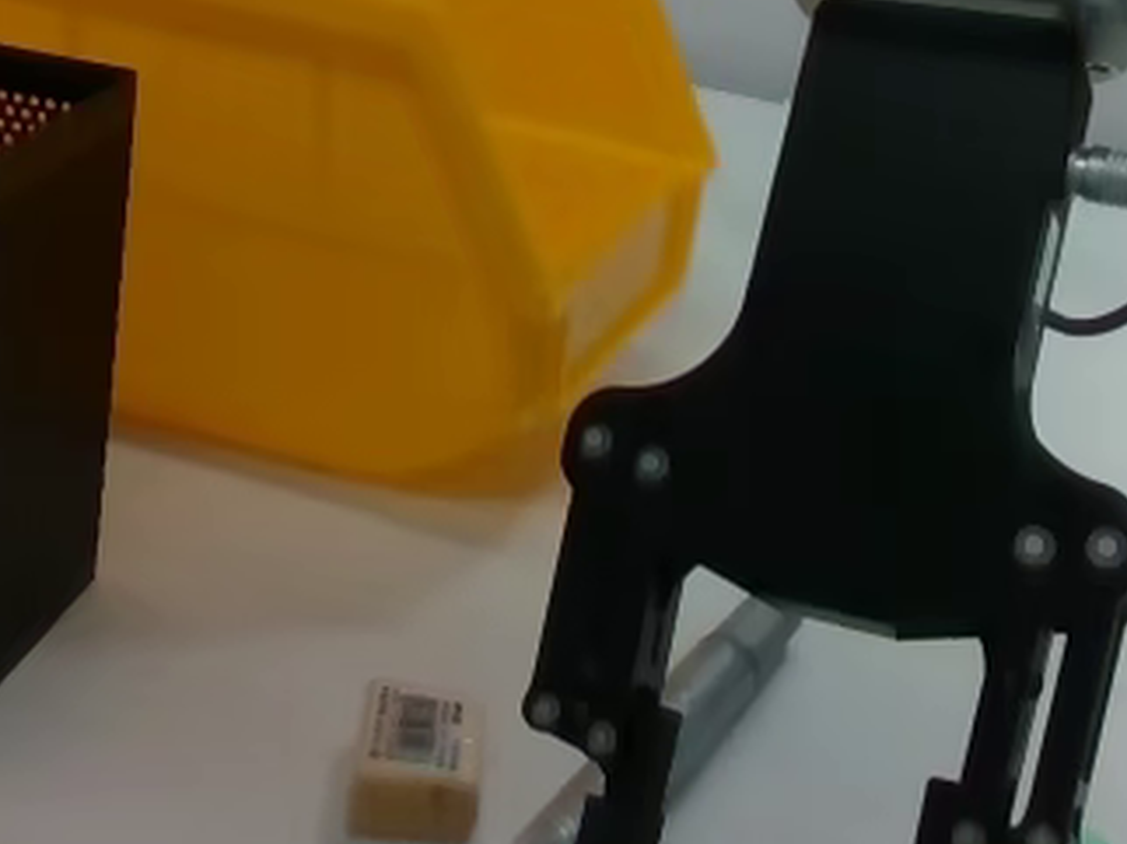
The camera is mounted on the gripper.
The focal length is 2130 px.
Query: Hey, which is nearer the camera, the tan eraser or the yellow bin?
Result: The tan eraser.
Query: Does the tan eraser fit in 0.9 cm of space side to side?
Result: No.
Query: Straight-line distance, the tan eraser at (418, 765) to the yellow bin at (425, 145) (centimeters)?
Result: 14.4 cm.
